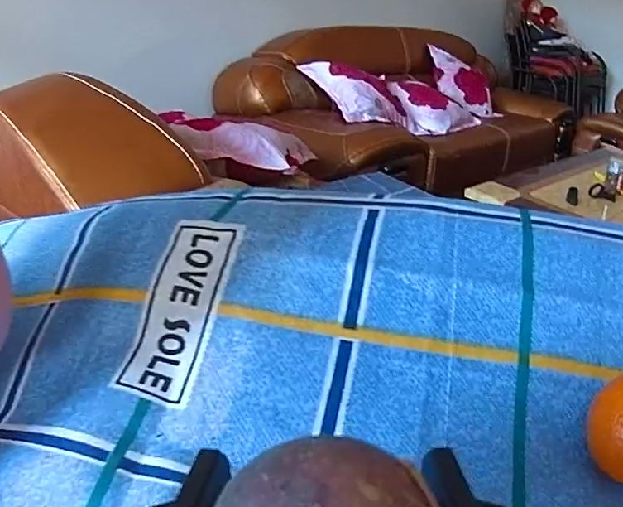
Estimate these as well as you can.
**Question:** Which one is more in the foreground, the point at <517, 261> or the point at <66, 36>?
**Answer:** The point at <517, 261>

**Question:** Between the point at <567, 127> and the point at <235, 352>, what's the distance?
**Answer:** ~344 cm

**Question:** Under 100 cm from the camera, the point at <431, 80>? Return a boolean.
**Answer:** False

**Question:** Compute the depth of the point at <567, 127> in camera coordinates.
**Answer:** ~303 cm

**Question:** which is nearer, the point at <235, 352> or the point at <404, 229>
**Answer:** The point at <235, 352>

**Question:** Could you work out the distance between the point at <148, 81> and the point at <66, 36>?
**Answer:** ~45 cm

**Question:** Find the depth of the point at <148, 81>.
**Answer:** ~213 cm

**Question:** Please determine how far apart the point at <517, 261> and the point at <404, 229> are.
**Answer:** ~6 cm

